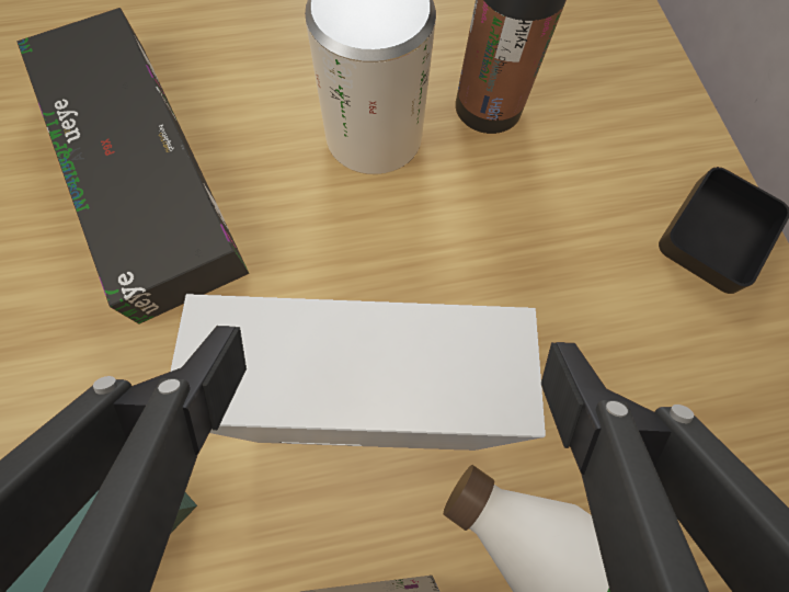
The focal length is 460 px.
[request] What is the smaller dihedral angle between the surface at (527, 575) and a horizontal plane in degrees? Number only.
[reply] 44
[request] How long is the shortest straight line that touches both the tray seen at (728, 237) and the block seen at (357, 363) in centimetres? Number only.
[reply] 16.6
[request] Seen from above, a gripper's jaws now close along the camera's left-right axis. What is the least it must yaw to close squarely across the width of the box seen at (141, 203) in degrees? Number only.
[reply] 32
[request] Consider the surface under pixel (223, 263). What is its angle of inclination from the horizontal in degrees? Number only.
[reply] 90
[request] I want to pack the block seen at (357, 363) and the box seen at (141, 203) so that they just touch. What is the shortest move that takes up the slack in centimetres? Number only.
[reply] 6.4
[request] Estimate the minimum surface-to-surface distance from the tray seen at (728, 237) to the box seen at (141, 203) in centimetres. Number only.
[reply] 29.1
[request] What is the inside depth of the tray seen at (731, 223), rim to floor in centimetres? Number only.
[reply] 1.2
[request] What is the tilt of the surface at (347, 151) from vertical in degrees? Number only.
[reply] 0
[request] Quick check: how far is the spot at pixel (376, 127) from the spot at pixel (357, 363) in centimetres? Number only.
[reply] 18.4
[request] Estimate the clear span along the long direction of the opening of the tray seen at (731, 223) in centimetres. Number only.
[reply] 7.8
